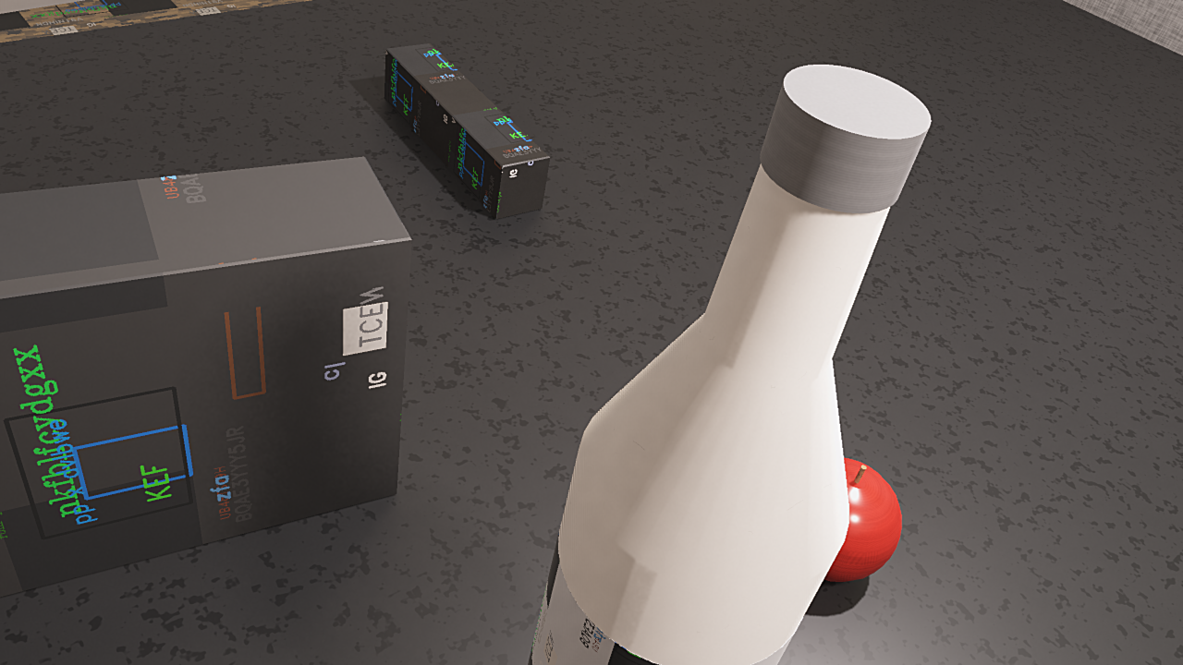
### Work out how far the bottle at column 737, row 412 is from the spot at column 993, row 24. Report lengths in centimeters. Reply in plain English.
Between the bottle at column 737, row 412 and the spot at column 993, row 24, the distance is 107.7 cm.

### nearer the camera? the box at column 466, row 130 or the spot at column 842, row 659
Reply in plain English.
From the camera's viewpoint, the closer of the box at column 466, row 130 and the spot at column 842, row 659 is the spot at column 842, row 659.

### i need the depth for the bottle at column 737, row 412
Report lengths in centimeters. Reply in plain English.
From the lens, the bottle at column 737, row 412 is about 22.6 cm away.

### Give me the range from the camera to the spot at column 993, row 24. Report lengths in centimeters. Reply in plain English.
From the lens, the spot at column 993, row 24 is about 113.6 cm away.

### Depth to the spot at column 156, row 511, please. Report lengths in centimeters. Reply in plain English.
The distance from the camera to the spot at column 156, row 511 is 41.1 cm.

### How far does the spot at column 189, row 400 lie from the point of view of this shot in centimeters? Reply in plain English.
The spot at column 189, row 400 is at a depth of 38.0 cm.

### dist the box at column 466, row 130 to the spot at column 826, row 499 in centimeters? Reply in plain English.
A straight line from the box at column 466, row 130 to the spot at column 826, row 499 would be 48.4 cm long.

